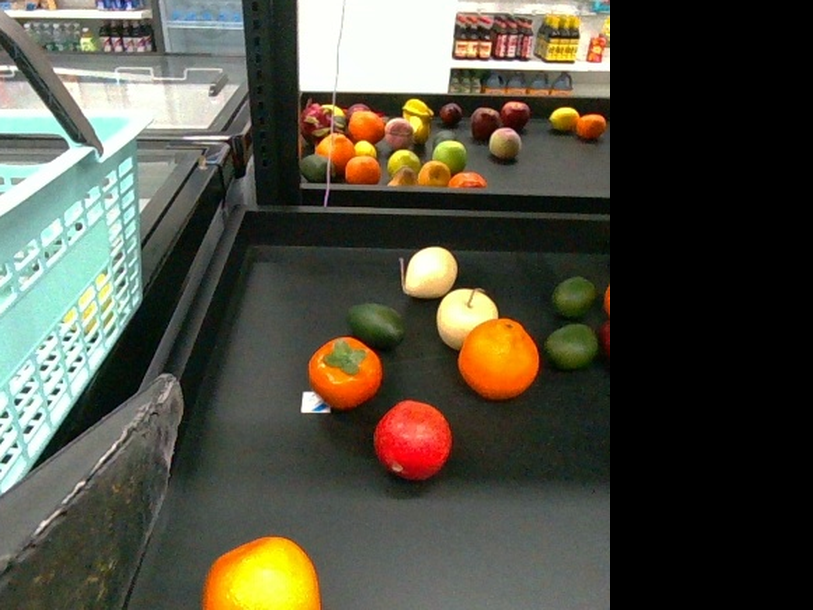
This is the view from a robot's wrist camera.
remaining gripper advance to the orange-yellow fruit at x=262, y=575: 18.1 cm
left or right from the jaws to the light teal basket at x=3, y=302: left
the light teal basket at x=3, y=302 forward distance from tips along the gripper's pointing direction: 20.2 cm
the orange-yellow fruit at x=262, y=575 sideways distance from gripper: left by 7.8 cm
